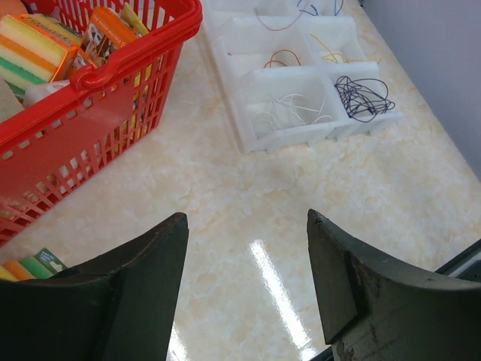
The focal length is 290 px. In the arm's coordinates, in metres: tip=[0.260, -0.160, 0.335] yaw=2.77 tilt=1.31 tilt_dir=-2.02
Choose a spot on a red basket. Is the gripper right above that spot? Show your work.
Red basket: at (55, 144)
Spot straight below the gripper: (188, 280)
Error right in the picture ≈ -0.155 m
Error up in the picture ≈ 0.107 m
Picture right, in the arm's axes = (cos(yaw), sin(yaw)) = (cos(2.77), sin(2.77)) = (-0.932, 0.363)
Picture up, in the arm's axes = (-sin(yaw), cos(yaw)) = (-0.363, -0.932)
Move = error right * picture right + error up * picture up = -0.155 * (-0.932, 0.363) + 0.107 * (-0.363, -0.932) = (0.106, -0.156) m
New position = tip + move = (0.260, -0.160) + (0.106, -0.156) = (0.366, -0.316) m
Length of the move = sqrt(0.106^2 + (-0.156)^2) = 0.189 m
Lined up (within 0.02 m)? 0.189 >= 0.02, so no
